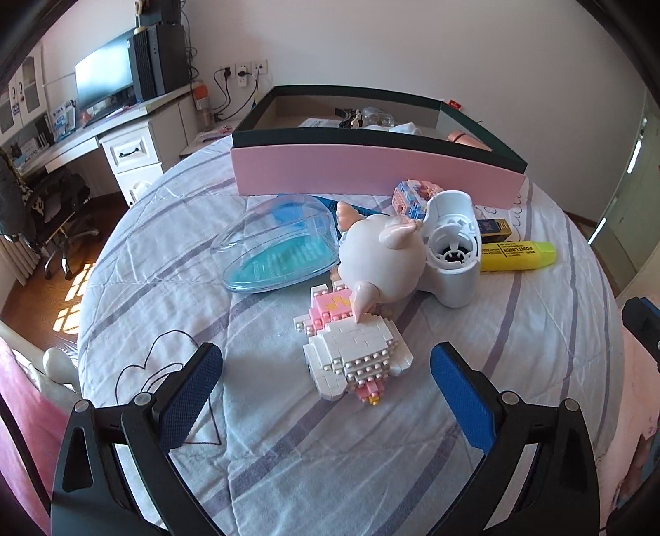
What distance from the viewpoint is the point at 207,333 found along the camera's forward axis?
12.2 cm

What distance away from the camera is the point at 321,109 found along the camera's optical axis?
1.128ft

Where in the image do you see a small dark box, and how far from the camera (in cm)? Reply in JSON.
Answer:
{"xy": [495, 229], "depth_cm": 16.8}

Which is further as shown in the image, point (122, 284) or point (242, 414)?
point (122, 284)

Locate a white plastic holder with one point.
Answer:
(454, 256)

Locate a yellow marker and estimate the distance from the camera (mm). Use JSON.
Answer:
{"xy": [516, 256], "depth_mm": 155}

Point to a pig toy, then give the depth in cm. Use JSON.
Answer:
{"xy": [380, 256], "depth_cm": 9.6}

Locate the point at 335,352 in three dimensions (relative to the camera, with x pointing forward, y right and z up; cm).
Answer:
(9.7, 0.4, -3.2)

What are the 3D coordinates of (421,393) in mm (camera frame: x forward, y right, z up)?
(106, 47, -59)

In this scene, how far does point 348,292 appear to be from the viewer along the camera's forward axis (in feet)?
0.390

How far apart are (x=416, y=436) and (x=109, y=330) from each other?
0.605 ft

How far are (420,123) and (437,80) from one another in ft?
3.650

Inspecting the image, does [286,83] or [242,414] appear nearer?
[242,414]

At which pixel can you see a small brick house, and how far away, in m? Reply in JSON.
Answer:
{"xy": [413, 198], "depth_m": 0.177}

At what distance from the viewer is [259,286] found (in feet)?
0.456

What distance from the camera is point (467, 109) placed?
43.42 inches

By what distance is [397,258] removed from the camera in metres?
0.097

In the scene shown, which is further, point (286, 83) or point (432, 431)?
point (286, 83)

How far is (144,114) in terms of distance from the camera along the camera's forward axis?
2.074 ft

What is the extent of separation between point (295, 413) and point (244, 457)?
3.2 cm

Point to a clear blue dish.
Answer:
[276,248]

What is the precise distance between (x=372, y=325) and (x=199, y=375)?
75 mm

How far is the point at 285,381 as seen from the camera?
109mm
